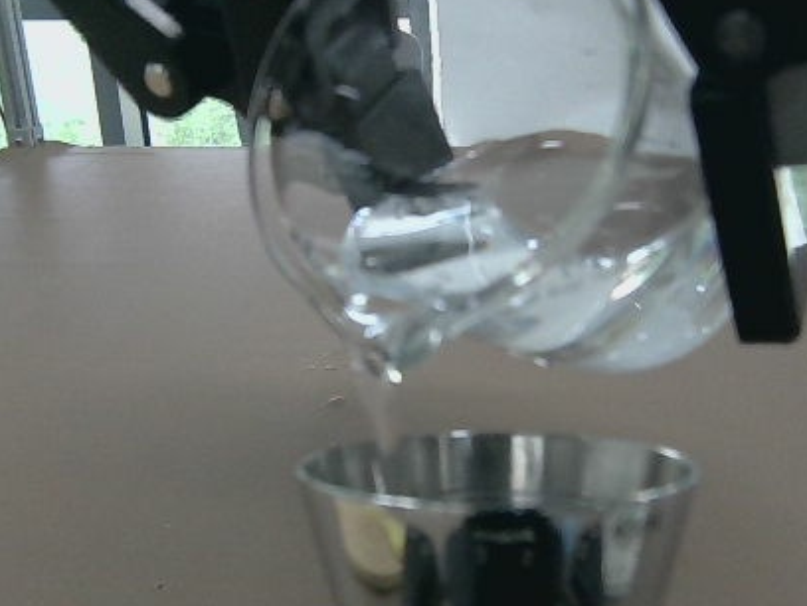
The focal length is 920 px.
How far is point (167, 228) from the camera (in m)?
0.850
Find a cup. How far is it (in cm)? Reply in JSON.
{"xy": [497, 563], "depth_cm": 9.1}
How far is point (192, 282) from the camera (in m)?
0.731
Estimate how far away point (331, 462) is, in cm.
11.9
